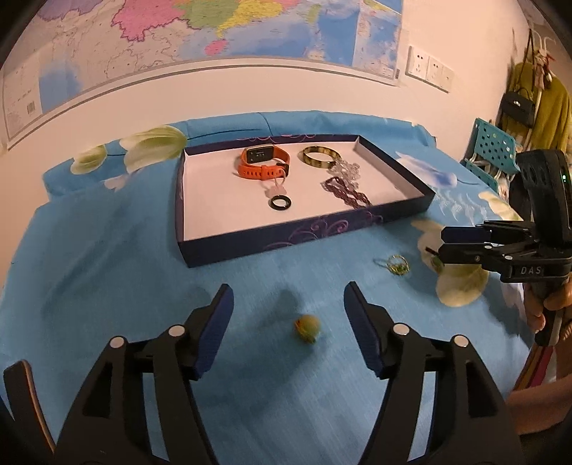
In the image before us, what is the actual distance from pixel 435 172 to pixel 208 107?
0.452 meters

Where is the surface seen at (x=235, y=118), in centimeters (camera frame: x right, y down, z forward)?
(-9.4, -19.8, 34.8)

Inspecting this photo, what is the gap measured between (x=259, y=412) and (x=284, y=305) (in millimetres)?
81

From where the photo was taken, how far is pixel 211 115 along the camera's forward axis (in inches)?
13.24

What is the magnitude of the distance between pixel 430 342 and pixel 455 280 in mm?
168

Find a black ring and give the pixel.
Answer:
(281, 202)

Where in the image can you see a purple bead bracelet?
[345,191]

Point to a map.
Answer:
(214, 32)

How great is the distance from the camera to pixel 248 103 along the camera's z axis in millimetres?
349

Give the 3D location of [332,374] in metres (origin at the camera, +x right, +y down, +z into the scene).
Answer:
(0.029, 0.094, 0.119)

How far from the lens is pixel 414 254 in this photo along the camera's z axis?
202 millimetres

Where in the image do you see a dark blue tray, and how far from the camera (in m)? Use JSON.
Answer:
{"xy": [286, 237], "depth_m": 0.187}

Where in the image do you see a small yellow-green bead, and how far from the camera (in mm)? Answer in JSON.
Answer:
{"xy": [307, 327], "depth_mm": 137}

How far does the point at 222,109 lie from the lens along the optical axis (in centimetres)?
33.9

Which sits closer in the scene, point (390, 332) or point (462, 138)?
point (390, 332)

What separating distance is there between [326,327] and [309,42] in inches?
17.58

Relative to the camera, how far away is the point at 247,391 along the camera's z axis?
0.352ft

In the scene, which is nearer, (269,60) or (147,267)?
(147,267)

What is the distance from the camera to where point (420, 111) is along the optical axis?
496 mm

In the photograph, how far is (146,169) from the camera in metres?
0.270

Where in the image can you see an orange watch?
(264,163)

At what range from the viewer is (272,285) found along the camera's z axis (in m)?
0.168

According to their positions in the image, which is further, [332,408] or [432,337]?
[432,337]
